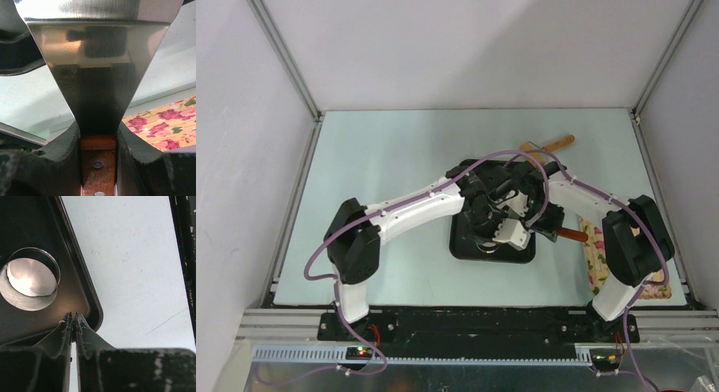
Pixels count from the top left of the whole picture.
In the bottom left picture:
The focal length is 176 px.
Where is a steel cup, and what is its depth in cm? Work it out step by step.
Location: (19, 303)
Edges: (16, 307), (44, 251)
Apparent span = sqrt((44 - 16)**2 + (307 - 251)**2) = 63 px
True span ~ 7.6 cm
Distance = focal length * true span / apparent span = 176 * 7.6 / 63 = 21.2 cm
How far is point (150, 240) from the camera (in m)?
0.214
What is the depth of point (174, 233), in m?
0.211
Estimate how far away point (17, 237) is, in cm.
20.7
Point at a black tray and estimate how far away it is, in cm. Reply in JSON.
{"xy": [74, 292], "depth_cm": 24.4}
